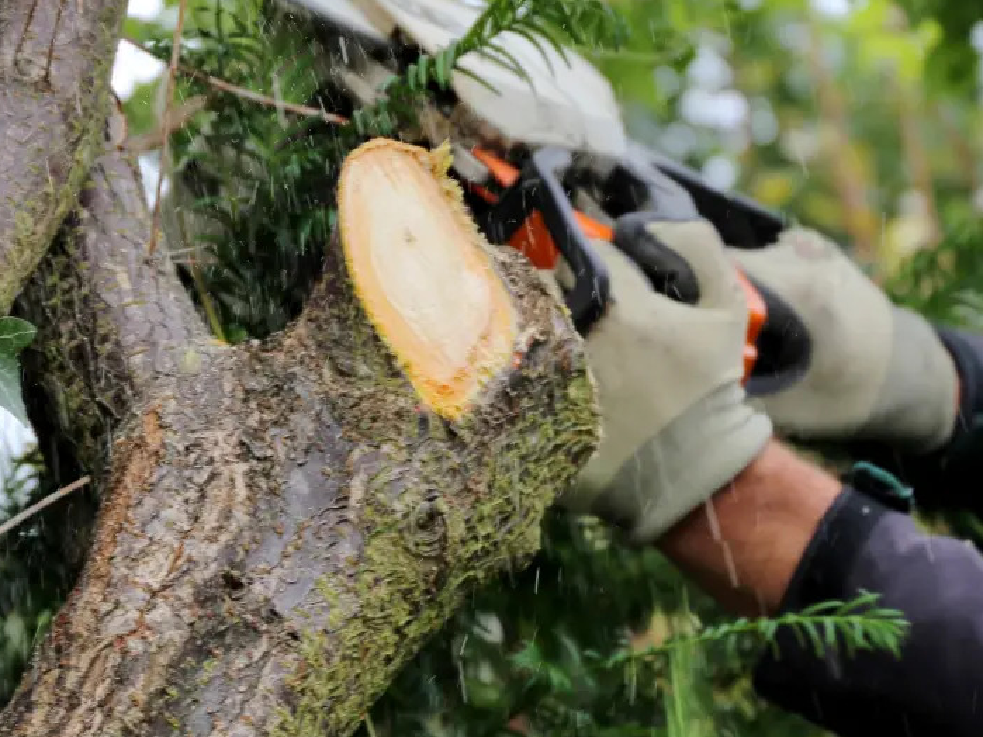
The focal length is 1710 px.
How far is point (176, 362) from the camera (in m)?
0.703
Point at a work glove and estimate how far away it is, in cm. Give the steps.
Location: (668, 390)
Endpoints: (649, 540), (691, 221)
Apparent span = √((691 - 649)² + (540 - 221)²) = 322 px
True span ≈ 15.7 cm
Depth = focal length × true span / apparent span = 1710 × 15.7 / 322 = 83.4 cm
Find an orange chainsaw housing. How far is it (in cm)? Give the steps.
Location: (591, 228)
Endpoints: (468, 186), (757, 332)
Apparent span = √((757 - 468)² + (332 - 186)²) = 324 px
True span ≈ 15.6 cm
Depth = focal length × true span / apparent span = 1710 × 15.6 / 324 = 82.3 cm
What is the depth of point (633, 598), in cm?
95.6
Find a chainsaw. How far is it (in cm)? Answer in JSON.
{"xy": [522, 141], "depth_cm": 84.2}
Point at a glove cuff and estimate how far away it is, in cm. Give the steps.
Location: (678, 466)
Endpoints: (601, 516), (758, 411)
Apparent span = √((758 - 601)² + (516 - 411)²) = 189 px
True span ≈ 9.3 cm
Depth = focal length × true span / apparent span = 1710 × 9.3 / 189 = 84.1 cm
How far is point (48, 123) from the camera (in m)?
0.711
